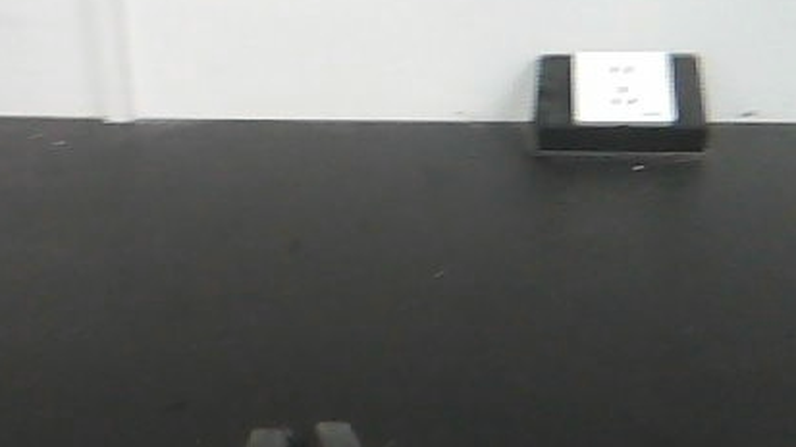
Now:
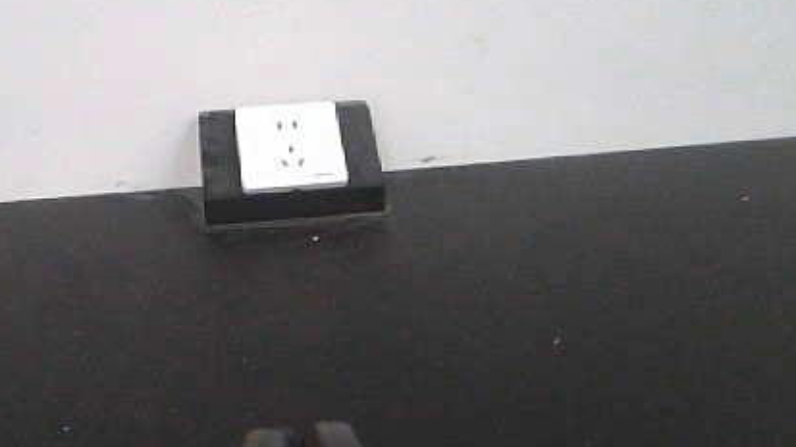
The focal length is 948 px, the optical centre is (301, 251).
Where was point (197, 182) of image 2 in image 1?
[529, 116]
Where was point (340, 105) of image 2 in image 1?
[674, 55]
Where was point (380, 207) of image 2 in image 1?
[701, 148]
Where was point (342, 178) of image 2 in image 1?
[669, 118]
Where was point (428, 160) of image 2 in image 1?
[749, 114]
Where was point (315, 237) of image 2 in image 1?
[636, 168]
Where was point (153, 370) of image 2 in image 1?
[503, 247]
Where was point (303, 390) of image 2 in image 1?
[635, 274]
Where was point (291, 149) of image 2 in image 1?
[624, 90]
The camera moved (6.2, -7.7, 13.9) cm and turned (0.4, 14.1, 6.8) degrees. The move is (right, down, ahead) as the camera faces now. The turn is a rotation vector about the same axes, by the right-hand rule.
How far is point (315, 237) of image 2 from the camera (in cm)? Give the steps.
Same point in image 1: (636, 168)
Lens distortion: small
With the camera's turn undone = (636, 168) rotated by (-0.4, -14.1, -6.8) degrees = (379, 155)
Parallax in y = 155 - 237 = -82 px
Pixels from centre = 155 - 251 = -96 px
Depth = (focal length * move down - pixels from centre * move ahead) / parallax = (948 * (-7.7) - (-96) * 13.9) / (-82) = (-7299.6 - (-1334.4)) / (-82) = -5965.2 / (-82) = 72.7 cm
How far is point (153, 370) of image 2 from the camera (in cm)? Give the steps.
Same point in image 1: (503, 247)
Lens distortion: small
With the camera's turn undone = (503, 247) rotated by (-0.4, -14.1, -6.8) degrees = (266, 244)
Parallax in y = 244 - 370 = -126 px
Pixels from centre = 244 - 251 = -7 px
Depth = (focal length * move down - pixels from centre * move ahead) / parallax = (948 * (-7.7) - (-7) * 13.9) / (-126) = (-7299.6 - (-97.3)) / (-126) = -7202.3 / (-126) = 57.2 cm
